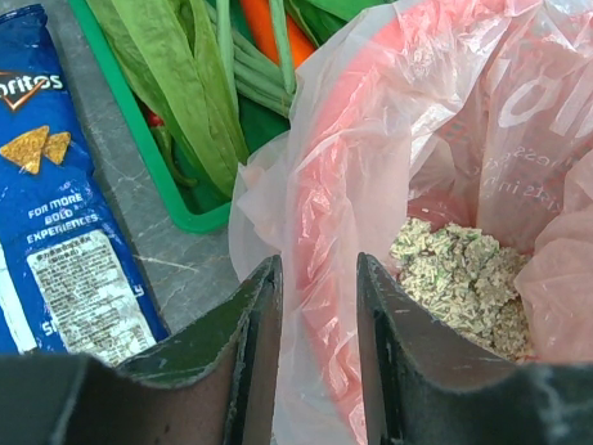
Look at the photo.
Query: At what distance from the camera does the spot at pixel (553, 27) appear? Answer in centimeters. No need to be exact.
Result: 22 cm
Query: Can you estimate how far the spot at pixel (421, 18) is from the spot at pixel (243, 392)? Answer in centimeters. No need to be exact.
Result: 17 cm
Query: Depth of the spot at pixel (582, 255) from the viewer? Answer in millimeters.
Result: 304 mm
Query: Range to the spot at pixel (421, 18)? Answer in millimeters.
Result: 200 mm
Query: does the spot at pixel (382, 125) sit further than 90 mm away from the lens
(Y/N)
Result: Y
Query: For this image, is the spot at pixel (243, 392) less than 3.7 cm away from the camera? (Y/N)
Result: N
